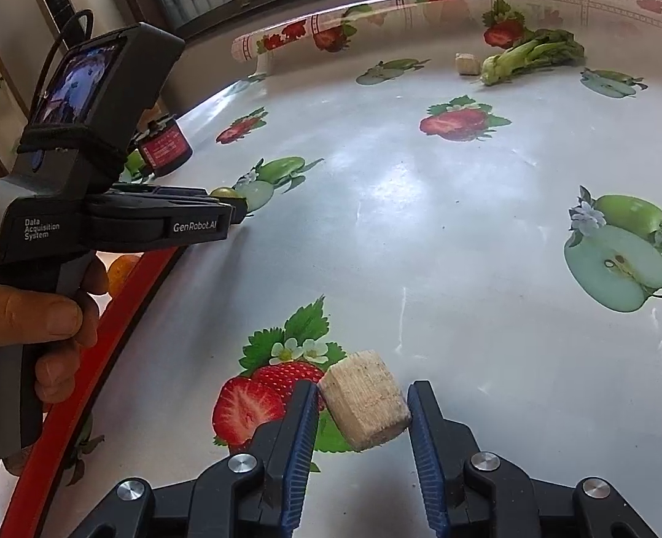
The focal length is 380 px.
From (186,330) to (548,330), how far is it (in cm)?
19.5

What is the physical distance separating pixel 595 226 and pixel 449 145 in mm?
127

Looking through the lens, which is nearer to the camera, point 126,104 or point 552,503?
point 552,503

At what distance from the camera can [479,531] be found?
5.8cm

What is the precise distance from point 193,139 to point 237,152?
14.9cm

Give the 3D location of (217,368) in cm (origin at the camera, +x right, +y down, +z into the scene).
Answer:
(-6.0, 5.1, 18.6)

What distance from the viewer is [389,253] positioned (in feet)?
0.664

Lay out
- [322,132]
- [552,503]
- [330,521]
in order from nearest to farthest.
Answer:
1. [552,503]
2. [330,521]
3. [322,132]

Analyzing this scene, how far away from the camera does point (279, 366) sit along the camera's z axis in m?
0.175

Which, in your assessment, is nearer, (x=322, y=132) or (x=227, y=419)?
(x=227, y=419)

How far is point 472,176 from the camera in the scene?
22.6 cm

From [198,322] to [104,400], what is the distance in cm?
8.3

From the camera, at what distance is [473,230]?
19.4 centimetres

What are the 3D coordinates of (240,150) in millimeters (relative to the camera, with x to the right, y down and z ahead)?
(-97, -126, 381)

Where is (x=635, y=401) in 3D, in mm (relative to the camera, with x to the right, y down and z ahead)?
(118, 50, 105)

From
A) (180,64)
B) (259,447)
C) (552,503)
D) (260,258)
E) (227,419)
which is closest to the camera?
(552,503)

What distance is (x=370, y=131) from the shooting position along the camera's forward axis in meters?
0.311

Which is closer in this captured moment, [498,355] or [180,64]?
[498,355]

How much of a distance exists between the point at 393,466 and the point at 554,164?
0.209 meters

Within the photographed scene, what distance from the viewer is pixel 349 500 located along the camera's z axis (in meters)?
0.121

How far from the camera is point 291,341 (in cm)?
18.3

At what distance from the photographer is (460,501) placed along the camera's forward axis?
0.063m

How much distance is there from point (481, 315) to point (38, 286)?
196 millimetres
